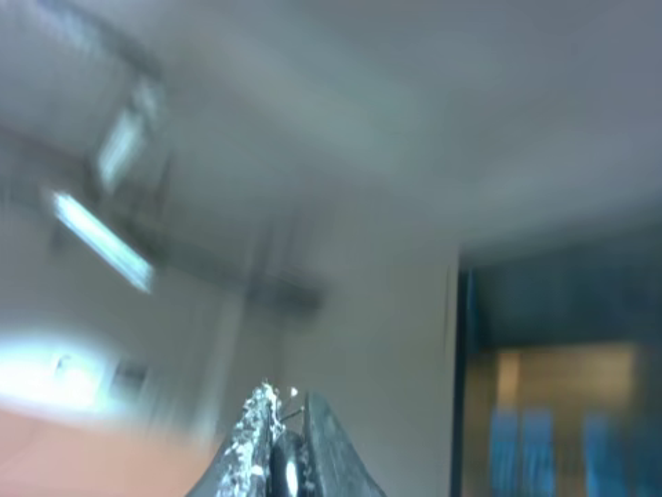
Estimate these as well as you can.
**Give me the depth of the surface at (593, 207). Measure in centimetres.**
It's roughly 179.9 centimetres from the lens.

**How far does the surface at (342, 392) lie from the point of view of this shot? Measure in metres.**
It's roughly 2.499 metres from the lens.

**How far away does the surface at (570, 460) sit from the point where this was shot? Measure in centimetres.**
It's roughly 161.3 centimetres from the lens.

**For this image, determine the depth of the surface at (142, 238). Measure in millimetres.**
2964 millimetres or so.

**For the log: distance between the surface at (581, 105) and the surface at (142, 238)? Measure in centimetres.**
~259.1 centimetres

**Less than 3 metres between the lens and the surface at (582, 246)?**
yes

